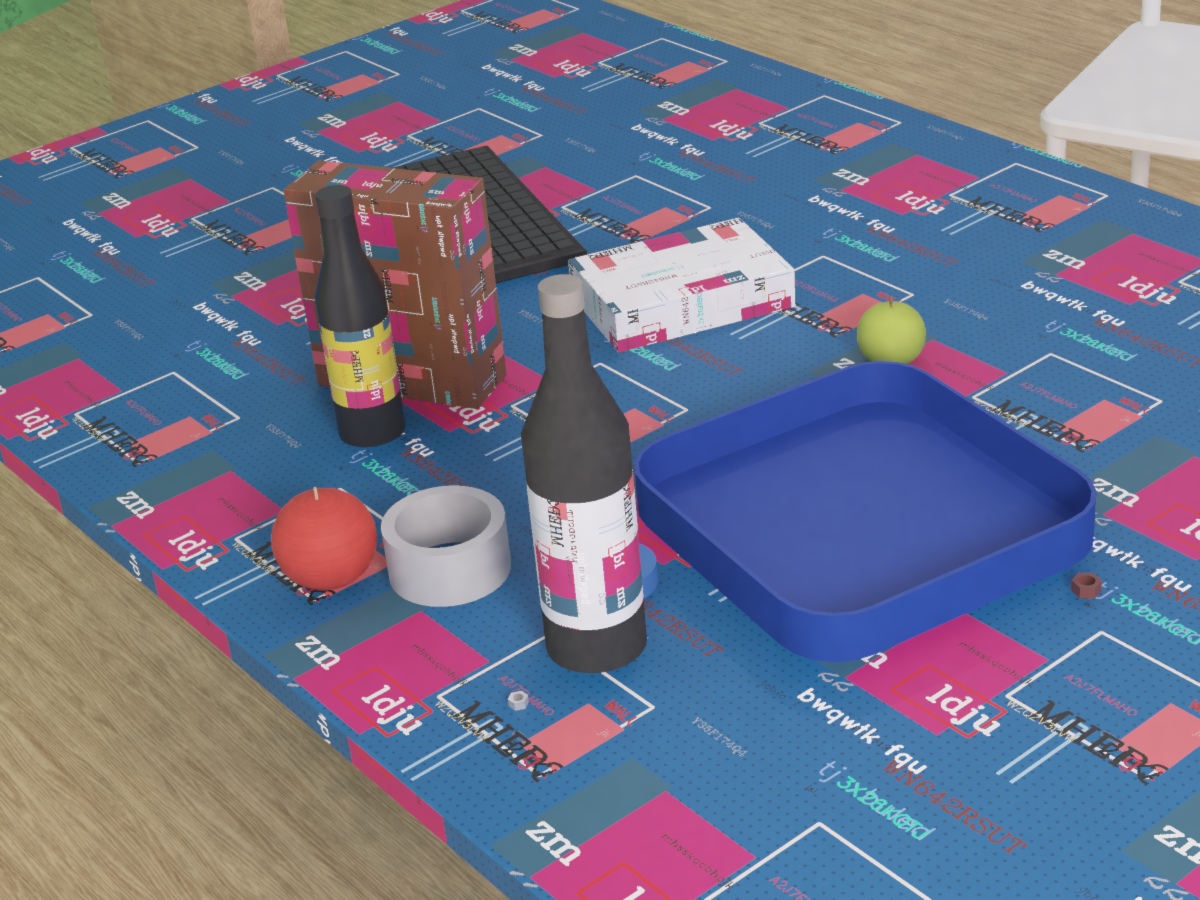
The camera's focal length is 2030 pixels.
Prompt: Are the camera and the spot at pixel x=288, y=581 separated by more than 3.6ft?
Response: Yes

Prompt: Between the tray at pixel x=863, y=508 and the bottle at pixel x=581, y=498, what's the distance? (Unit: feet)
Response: 1.1ft

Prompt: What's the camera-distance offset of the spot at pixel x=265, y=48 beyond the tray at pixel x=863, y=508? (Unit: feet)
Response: 5.8ft

